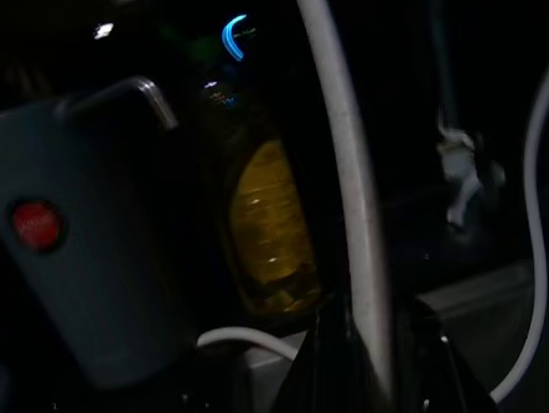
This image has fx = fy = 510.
### How far back from the lens is the white hose at <342, 166>? (Unit: mm)
About 96 mm.

### What is the depth value of point <529, 235>? (Unit: mm)
About 457 mm.

### Okay, point <461, 318> versus point <345, 99>: which one's closer to the camera?
Point <345, 99>.

### Report the depth value at point <76, 96>. (Unit: mm)
About 363 mm.

### Can you estimate how far point <66, 275> is from the white hose at <342, 166>? (Unit: mm)
About 339 mm.

### How far is point <66, 335> from where the picture was taken? (Unit: mm)
About 405 mm.

### What's the camera's distance to point <66, 275>? (Unit: mm)
About 386 mm.

### How far is point <216, 51> from where the picture was taken? (Unit: mm)
About 418 mm.

